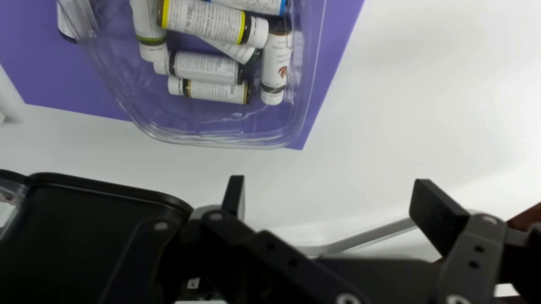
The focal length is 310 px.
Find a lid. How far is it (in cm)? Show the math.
Pixel: (271, 98)
Edges: (261, 97), (283, 97)
Size in pixels = 283 - 261 = 22 px
Actual size ≈ 2.1 cm
Distance = focal length × actual size / size in pixels = 310 × 2.1 / 22 = 29.6 cm
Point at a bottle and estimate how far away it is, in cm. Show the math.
Pixel: (218, 92)
Edges: (168, 87), (250, 93)
Size in pixels = √((250 - 168)² + (93 - 87)²) = 82 px
Actual size ≈ 7.7 cm
Distance = focal length × actual size / size in pixels = 310 × 7.7 / 82 = 29.1 cm
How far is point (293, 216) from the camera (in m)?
0.535
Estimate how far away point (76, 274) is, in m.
0.439
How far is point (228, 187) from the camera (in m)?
0.141
